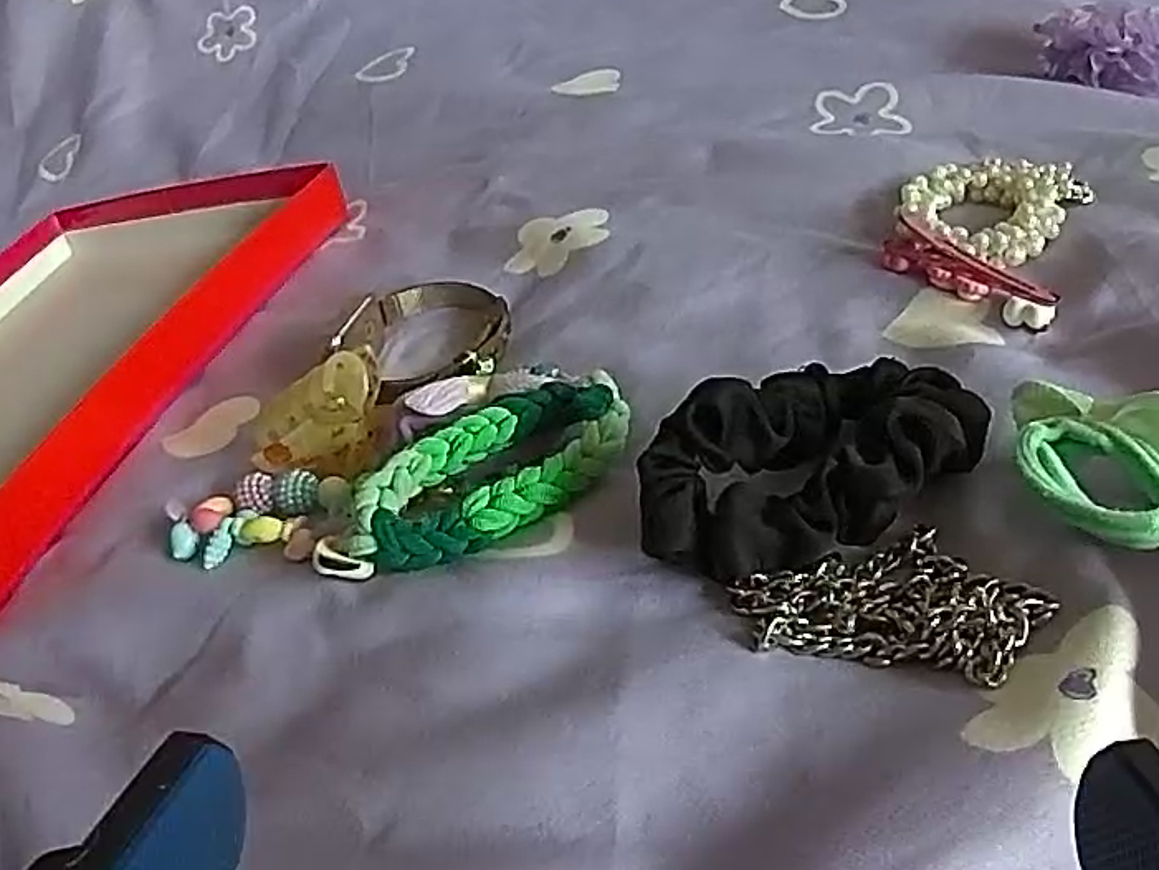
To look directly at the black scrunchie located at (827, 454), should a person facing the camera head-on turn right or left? left
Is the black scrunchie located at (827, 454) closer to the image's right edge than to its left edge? yes
